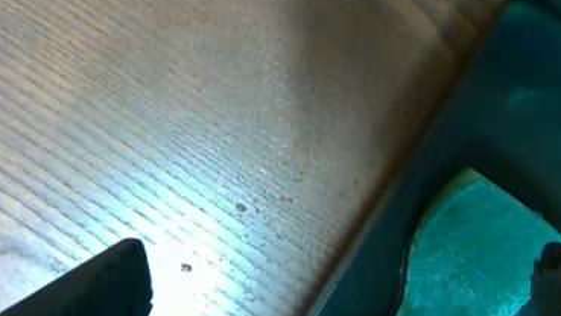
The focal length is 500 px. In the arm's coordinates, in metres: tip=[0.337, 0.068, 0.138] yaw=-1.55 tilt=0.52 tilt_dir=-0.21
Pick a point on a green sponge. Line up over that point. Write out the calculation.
Green sponge: pixel (482, 237)
Where the gripper would land: (300, 175)
Gap right in the picture ≈ 0.080 m
Gap up in the picture ≈ -0.026 m
Picture right, in the arm's axes = (cos(yaw), sin(yaw)) = (cos(-1.55), sin(-1.55)) = (0.021, -1.000)
Picture up, in the arm's axes = (-sin(yaw), cos(yaw)) = (1.000, 0.021)
Move = gap right * picture right + gap up * picture up = 0.080 * (0.021, -1.000) + (-0.026) * (1.000, 0.021) = (-0.024, -0.081) m
New position = tip + move = (0.337, 0.068) + (-0.024, -0.081) = (0.313, -0.013) m
Length of the move = sqrt((-0.024)^2 + (-0.081)^2) = 0.084 m
Lined up to begin with (within 0.02 m)? 0.084 >= 0.02, so no
